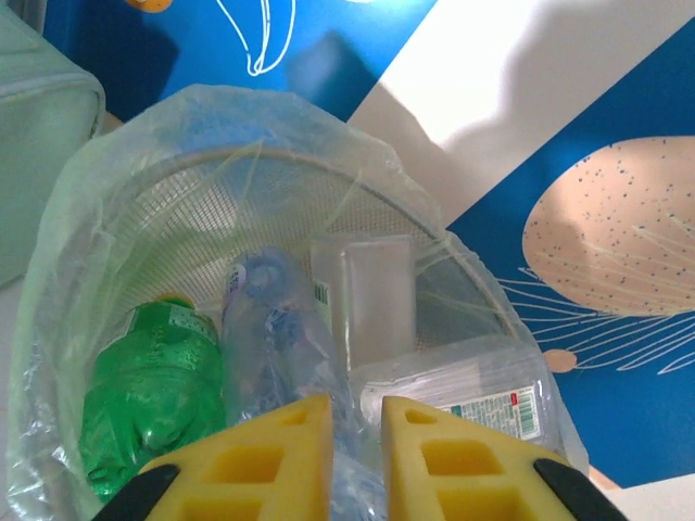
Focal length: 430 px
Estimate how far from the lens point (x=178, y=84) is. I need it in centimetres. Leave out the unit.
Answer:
35.7
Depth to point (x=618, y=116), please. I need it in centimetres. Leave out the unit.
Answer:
28.8
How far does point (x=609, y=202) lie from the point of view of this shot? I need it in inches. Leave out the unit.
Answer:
12.7
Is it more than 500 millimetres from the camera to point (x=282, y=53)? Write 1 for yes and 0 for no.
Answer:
0
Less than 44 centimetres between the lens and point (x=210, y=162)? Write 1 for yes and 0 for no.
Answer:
1
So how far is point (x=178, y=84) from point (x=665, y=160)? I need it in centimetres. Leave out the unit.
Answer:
37.8
